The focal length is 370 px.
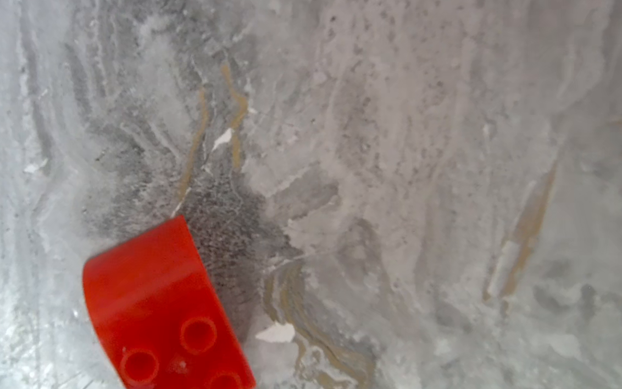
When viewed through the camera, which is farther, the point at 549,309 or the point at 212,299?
the point at 549,309

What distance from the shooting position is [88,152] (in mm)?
91

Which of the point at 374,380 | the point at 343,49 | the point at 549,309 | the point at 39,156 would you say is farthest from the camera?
the point at 549,309

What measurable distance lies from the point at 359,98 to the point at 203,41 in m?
0.049

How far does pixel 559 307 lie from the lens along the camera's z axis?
159mm

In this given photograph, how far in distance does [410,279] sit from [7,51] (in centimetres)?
13.5

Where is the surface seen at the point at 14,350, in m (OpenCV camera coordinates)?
(-0.085, 0.042, 0.090)

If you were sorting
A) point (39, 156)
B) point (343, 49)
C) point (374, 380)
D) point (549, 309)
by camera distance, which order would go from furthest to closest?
point (549, 309), point (374, 380), point (343, 49), point (39, 156)

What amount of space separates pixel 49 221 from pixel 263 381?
81mm

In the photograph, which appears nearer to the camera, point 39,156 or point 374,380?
point 39,156

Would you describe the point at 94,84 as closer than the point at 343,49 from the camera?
Yes

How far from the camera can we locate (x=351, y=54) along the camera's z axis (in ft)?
0.377

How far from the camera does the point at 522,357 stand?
0.514 feet

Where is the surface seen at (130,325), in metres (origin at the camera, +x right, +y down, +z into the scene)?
(-0.045, 0.030, 0.083)

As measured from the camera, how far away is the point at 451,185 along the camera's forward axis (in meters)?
0.134

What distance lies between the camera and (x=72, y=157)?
0.089 m

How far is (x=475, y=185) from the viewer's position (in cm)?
13.8

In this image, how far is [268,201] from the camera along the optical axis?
4.40 inches

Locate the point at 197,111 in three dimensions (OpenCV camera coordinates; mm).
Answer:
(-32, -22, 100)

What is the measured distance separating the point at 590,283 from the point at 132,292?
16.4 cm

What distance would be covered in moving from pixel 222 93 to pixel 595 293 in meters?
0.155

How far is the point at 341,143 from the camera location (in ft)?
0.386

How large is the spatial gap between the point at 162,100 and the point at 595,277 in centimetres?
16.6
